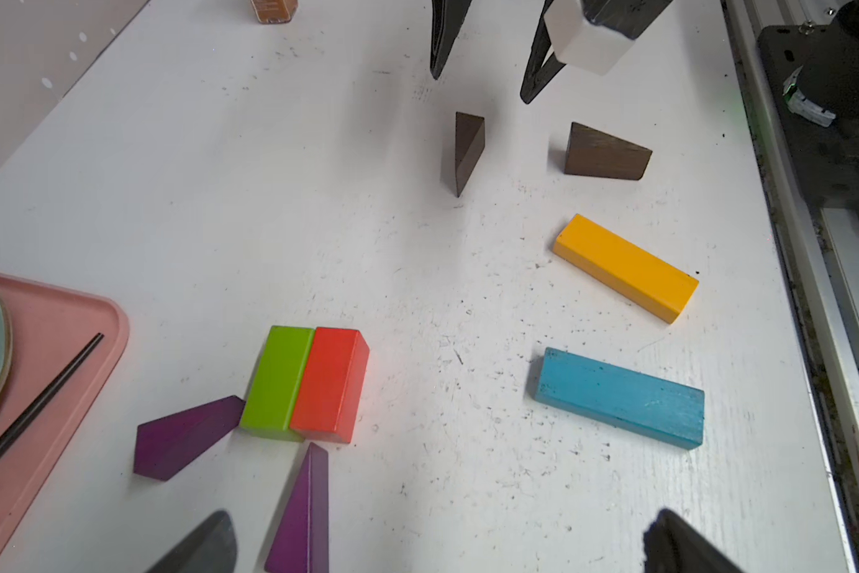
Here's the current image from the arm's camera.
Estimate the yellow bar's real width, not how big it looks in the image.
Approx. 3.1 centimetres
I want to know how far the green brick is from the camera.
Approx. 26.3 centimetres
I want to know how far the green brick at column 290, row 340 is from the pink tray at column 58, row 317.
Approx. 20.9 centimetres
Range to the pink tray?
Approx. 32.3 centimetres
